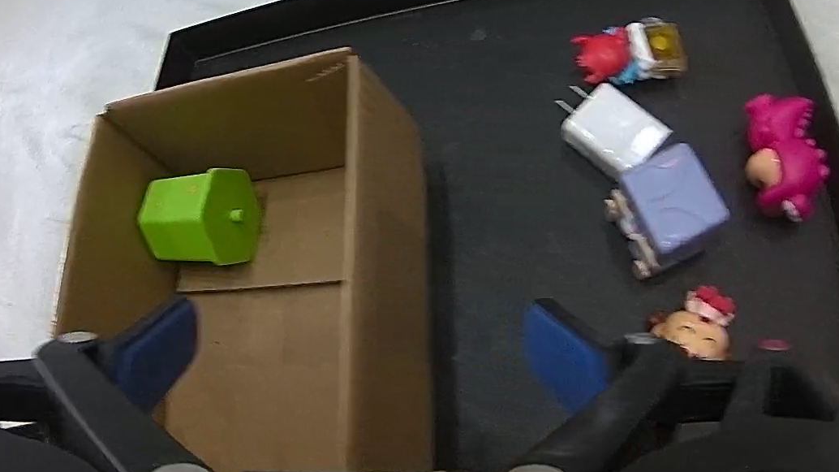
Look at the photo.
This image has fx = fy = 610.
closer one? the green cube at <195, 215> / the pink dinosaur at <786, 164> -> That would be the pink dinosaur.
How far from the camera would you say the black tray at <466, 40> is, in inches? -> Estimated at 14.7 inches.
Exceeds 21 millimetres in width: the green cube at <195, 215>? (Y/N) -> Y
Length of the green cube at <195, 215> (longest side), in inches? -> Best guess, 2.7 inches.
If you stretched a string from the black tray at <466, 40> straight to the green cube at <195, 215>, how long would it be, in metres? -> roughly 0.196 metres
